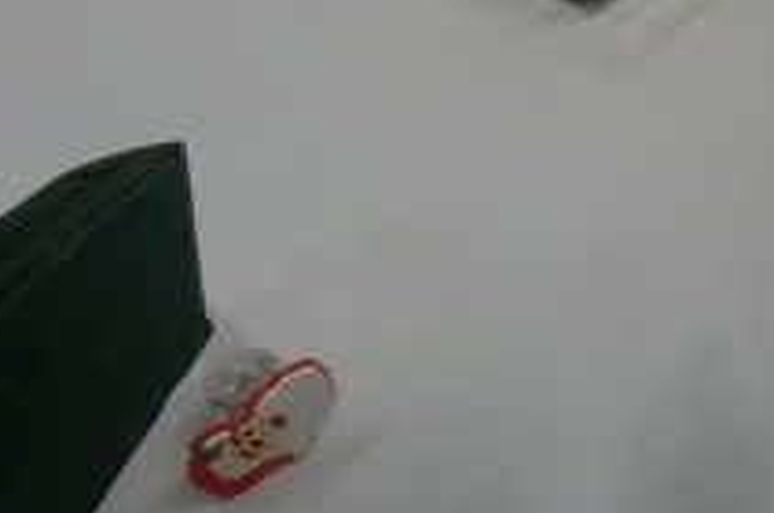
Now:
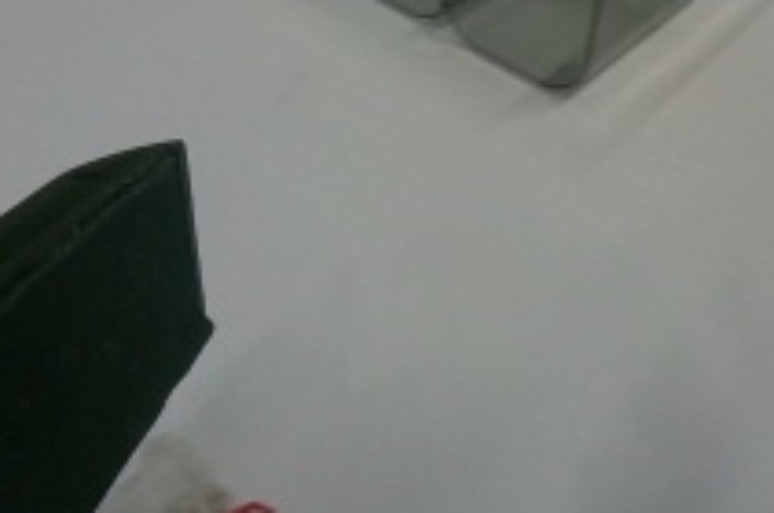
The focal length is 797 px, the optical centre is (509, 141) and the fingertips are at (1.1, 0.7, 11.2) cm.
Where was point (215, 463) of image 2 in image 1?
[259, 337]
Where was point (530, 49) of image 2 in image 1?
out of view
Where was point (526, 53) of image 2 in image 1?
out of view
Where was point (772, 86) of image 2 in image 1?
out of view
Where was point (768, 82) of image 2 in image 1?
out of view
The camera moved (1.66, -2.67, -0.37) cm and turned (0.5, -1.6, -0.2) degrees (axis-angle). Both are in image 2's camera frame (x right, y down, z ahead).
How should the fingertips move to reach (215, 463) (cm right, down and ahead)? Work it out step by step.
In image 1: (259, 337)
Lens distortion: small
With the camera's turn undone = (259, 337) rotated by (-0.5, 1.6, 0.2) degrees = (282, 342)
Parallax in y = 342 − 463 = -121 px
Pixels from centre = 342 − 141 = 201 px
Depth = (focal length × move down − pixels from centre × move ahead) ÷ parallax = (797 × (-2.67) − 201 × (-0.37)) ÷ (-121) = (-2127.99 − (-74.37)) ÷ (-121) = -2053.62 ÷ (-121) = 17.0 cm
Right of the camera = (x − centre x) × depth ÷ focal length = (215 − 509) × 17.0 ÷ 797 = -6.3 cm
Down from the camera = (y − centre y) × depth ÷ focal length = (463 − 141) × 17.0 ÷ 797 = 6.9 cm
From the fingertips = (right, down, depth) − fingertips = (-6.3, 6.9, 17.0) − (1.1, 0.7, 11.2) = (-7.4, 6.2, 5.8) cm
Between the fingers? no
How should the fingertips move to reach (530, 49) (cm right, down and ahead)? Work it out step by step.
In image 1: out of view, so can't triangulate
Depth by eye ≈ 27.2 cm
Right of the camera = (x − centre x) × depth ÷ focal length = (530 − 509) × 27.2 ÷ 797 = 0.7 cm
Down from the camera = (y − centre y) × depth ÷ focal length = (49 − 141) × 27.2 ÷ 797 = -3.1 cm
From the fingertips = (right, down, depth) − fingertips = (0.7, -3.1, 27.2) − (1.1, 0.7, 11.2) = (-0.4, -3.8, 16.0) cm
Between the fingers? no
